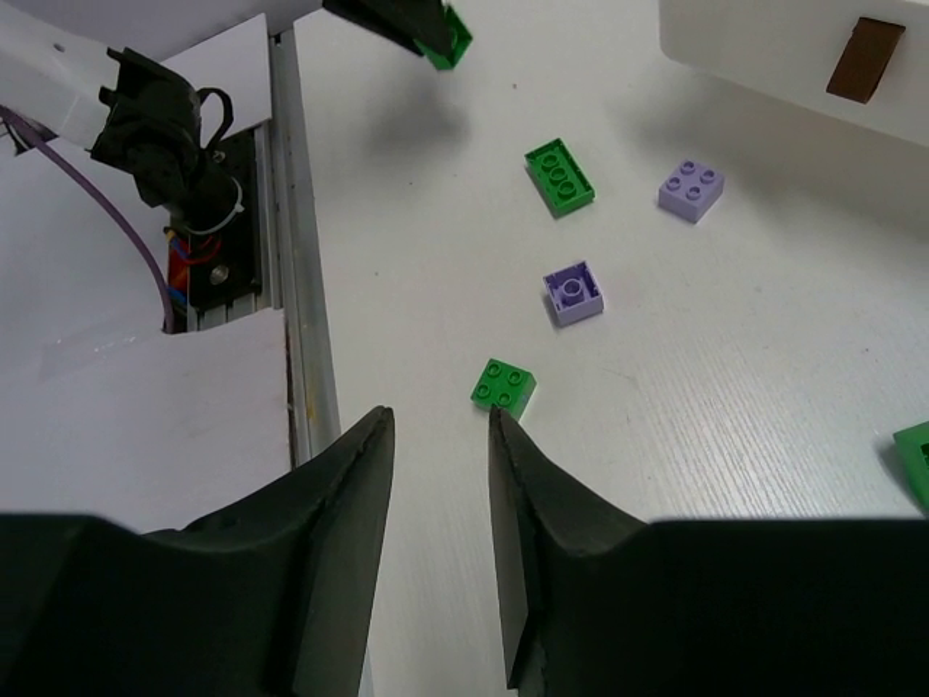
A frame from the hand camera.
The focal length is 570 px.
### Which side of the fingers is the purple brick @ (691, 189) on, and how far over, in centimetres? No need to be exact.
16 cm right.

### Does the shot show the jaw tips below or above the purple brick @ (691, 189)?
The jaw tips appear below the purple brick @ (691, 189) in the shot.

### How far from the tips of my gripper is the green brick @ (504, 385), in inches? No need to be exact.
9 in away.

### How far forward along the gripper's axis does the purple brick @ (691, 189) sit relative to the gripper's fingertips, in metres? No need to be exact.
It's 0.25 m.

